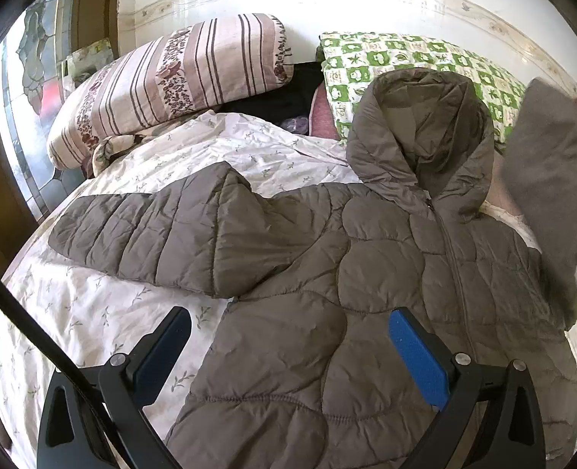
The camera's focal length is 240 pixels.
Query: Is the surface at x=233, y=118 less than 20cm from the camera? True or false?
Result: false
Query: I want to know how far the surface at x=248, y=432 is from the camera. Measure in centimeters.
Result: 11.0cm
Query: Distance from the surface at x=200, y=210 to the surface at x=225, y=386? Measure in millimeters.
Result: 179mm
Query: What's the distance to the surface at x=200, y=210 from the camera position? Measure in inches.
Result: 9.6in
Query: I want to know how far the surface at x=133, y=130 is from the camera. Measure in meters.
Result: 0.449m
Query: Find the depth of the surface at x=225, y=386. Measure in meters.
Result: 0.135m
